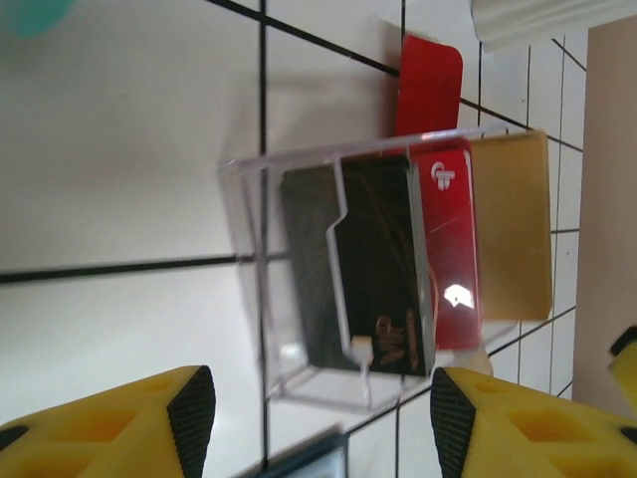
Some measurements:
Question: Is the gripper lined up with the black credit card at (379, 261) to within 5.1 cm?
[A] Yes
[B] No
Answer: A

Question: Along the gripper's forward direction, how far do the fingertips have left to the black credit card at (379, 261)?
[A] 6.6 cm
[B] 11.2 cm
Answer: A

